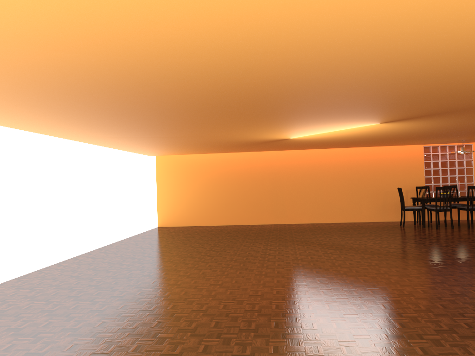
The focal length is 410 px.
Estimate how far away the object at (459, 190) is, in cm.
832.1
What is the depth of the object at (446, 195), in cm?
834.7
